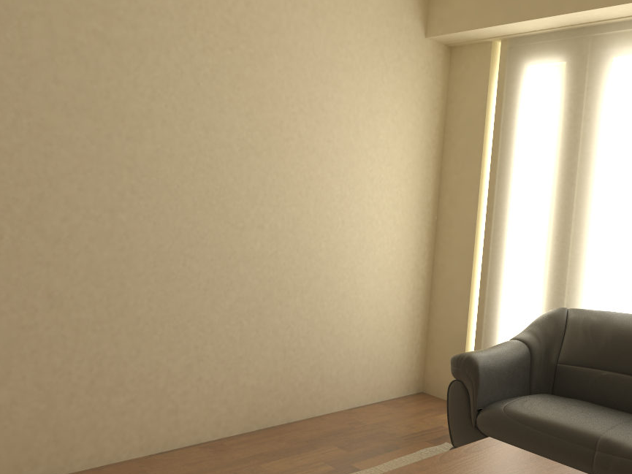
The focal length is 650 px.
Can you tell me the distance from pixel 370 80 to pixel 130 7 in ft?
5.62

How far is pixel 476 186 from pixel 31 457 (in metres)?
3.27

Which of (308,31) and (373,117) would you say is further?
(373,117)

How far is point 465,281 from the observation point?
4.70 metres

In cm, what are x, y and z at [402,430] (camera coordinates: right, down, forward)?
(55, 122, 410)

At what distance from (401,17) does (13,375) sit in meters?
3.26

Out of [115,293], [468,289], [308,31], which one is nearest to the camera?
[115,293]

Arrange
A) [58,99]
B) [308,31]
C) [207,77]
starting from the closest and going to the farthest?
[58,99] < [207,77] < [308,31]

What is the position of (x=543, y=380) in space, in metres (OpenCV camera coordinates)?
(1.30, 0.82, 3.74)

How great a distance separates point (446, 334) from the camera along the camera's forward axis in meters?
4.81

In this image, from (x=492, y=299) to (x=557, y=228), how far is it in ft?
2.21

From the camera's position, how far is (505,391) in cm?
356

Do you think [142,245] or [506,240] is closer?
[142,245]

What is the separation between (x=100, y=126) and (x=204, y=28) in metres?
0.80

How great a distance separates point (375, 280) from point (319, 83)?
1398 millimetres

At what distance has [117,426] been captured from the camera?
3.28 meters

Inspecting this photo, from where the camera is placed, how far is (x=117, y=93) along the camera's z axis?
10.2 ft

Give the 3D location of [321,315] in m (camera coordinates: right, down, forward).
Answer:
(0.04, 0.50, 4.18)

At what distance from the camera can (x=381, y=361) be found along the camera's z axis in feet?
15.2

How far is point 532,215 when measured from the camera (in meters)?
4.30

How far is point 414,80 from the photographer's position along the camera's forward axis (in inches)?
180

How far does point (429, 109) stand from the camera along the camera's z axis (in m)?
4.72

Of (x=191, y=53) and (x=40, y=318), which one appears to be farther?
(x=191, y=53)
